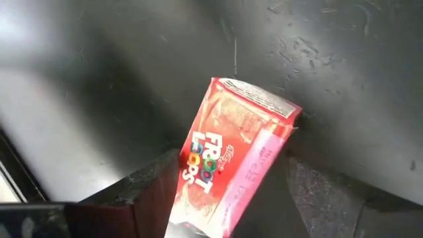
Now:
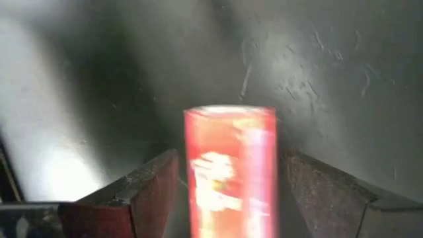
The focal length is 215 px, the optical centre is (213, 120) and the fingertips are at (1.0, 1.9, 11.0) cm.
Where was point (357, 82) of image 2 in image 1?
[356, 21]
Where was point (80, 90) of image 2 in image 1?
[86, 115]
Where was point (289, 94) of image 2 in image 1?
[284, 58]
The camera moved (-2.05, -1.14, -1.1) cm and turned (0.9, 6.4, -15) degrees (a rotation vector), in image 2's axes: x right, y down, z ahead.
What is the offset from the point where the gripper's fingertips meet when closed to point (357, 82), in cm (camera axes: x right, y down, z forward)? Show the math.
Match in image 1: (356, 21)
Lens distortion: small
Without the rotation = (356, 21) rotated by (-0.9, -6.4, 15) degrees = (341, 66)
Disparity in x = 341 - 357 = -16 px
Pixels from centre = 341 - 213 = 128 px
Depth = (focal length * move right - pixels from centre * move ahead) / disparity = (215 * (-2.05) - 128 * (-1.1)) / (-16) = (-440.75 - (-140.8)) / (-16) = -299.95 / (-16) = 18.7 cm
Right of the camera = (x - centre x) * depth / focal length = (357 - 213) * 18.7 / 215 = 12.5 cm
Down from the camera = (y - centre y) * depth / focal length = (82 - 120) * 18.7 / 215 = -3.3 cm
Offset = (right, down, depth) - fingertips = (12.5, -3.3, 18.7) - (1.0, 1.9, 11.0) = (11.5, -5.2, 7.7) cm
Between the fingers? no
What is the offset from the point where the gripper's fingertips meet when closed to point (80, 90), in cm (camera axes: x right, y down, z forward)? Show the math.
Match in image 1: (86, 115)
Lens distortion: small
Without the rotation = (86, 115) rotated by (-0.9, -6.4, 15) degrees = (57, 80)
Disparity in x = 57 - 80 = -23 px
Pixels from centre = 57 - 213 = -156 px
Depth = (focal length * move right - pixels from centre * move ahead) / disparity = (215 * (-2.05) - (-156) * (-1.1)) / (-23) = (-440.75 - 171.6) / (-23) = -612.35 / (-23) = 26.6 cm
Right of the camera ≈ -16.6 cm
Down from the camera ≈ -3.9 cm
Offset = (right, down, depth) - fingertips = (-16.6, -3.9, 26.6) - (1.0, 1.9, 11.0) = (-17.6, -5.8, 15.6) cm
Between the fingers? no
